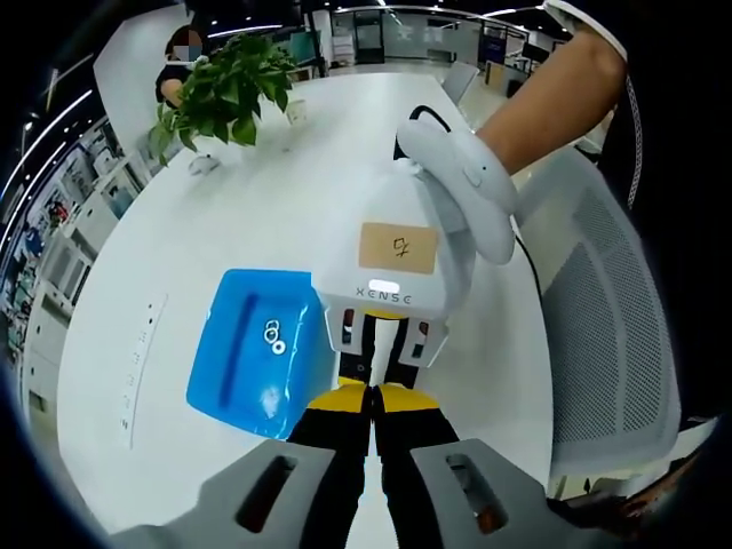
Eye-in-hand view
In photo terms, if a rope tied to the blue container at [255, 389] is pulled rightwards, does the blue container at [255, 389] move toward the centre or away from the centre? -> toward the centre
If the robot turns its camera a little to the right, does the blue container at [255, 389] move toward the middle of the view? -> no
